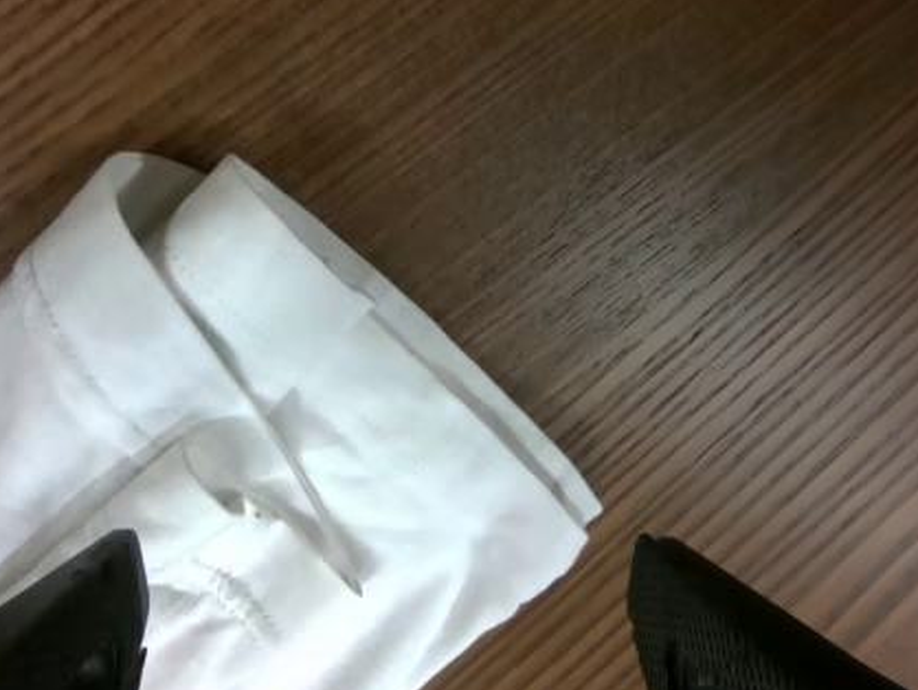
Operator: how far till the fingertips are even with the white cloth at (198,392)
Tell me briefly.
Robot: 2.5 inches.
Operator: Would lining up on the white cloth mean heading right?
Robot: No.
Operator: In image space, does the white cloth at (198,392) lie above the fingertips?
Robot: Yes.
